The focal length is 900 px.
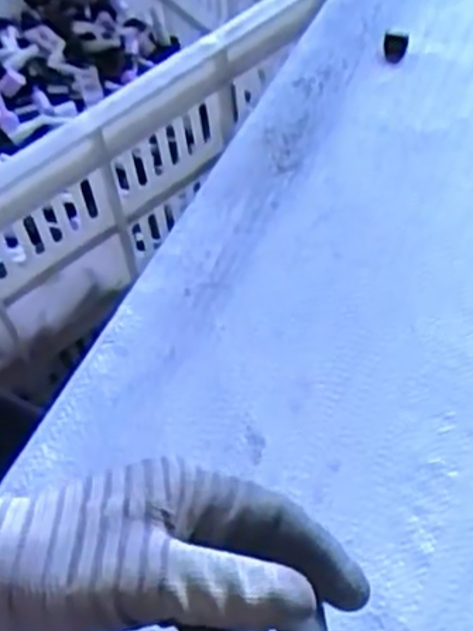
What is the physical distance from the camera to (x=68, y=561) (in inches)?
12.14

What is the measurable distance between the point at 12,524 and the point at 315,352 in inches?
8.53

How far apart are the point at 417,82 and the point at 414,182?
3.48 inches

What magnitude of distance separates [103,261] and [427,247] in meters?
0.301

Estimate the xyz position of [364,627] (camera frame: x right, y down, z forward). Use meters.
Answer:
(0.060, 0.147, 0.412)

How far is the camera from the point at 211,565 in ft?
1.038

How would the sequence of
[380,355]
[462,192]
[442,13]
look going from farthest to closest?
[442,13] > [462,192] > [380,355]

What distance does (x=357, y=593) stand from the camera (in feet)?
1.101

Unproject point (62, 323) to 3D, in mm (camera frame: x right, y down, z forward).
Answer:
(-143, 8, 771)

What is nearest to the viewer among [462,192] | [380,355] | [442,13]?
[380,355]

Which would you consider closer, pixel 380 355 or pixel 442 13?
pixel 380 355

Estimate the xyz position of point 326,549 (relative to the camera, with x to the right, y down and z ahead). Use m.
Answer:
(0.034, 0.089, 0.336)

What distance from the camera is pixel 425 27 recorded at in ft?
2.045

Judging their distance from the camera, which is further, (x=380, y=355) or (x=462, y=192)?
(x=462, y=192)

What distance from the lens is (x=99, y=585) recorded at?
0.304m

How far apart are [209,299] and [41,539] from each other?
23.2cm

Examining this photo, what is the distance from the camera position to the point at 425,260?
0.517 m

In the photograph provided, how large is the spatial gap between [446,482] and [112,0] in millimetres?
748

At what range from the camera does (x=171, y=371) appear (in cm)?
49.8

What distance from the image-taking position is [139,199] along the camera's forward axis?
0.722 meters

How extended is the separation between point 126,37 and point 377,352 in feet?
1.917

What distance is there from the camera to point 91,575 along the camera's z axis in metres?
0.304
